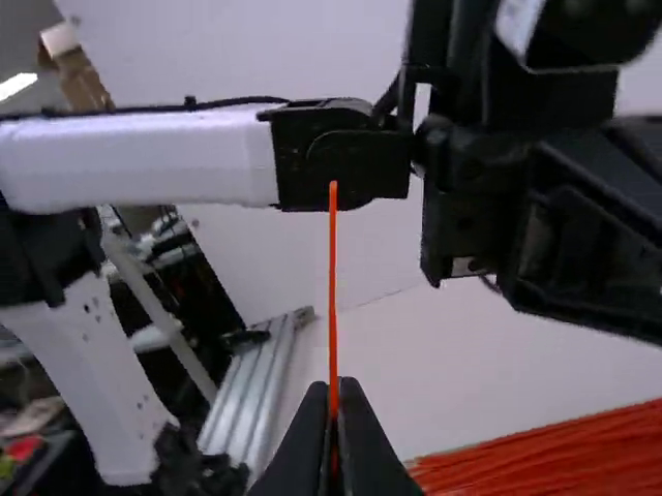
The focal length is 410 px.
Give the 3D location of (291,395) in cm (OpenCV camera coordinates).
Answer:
(-7.0, 24.2, 68.8)

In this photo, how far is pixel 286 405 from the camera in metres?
0.67

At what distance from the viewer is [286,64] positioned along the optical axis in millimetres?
685

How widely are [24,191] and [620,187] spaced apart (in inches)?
12.05

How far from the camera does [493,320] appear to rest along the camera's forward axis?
2.112ft

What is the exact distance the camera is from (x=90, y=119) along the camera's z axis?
0.25 meters

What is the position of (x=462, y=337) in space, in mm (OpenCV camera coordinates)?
(207, 134, 642)

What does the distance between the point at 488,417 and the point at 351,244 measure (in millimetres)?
417

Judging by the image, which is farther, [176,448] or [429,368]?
[429,368]

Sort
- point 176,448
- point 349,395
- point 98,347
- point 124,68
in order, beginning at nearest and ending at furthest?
point 349,395
point 98,347
point 176,448
point 124,68

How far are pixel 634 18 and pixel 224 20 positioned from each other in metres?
0.68

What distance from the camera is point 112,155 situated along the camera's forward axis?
9.41 inches

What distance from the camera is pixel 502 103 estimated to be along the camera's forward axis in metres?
0.15

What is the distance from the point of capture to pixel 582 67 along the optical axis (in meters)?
0.13

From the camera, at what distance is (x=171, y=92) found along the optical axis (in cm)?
71.2

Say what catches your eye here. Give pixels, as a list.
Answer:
- thin strap [333,279]

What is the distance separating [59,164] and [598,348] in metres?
0.60

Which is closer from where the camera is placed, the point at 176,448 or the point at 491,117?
the point at 491,117
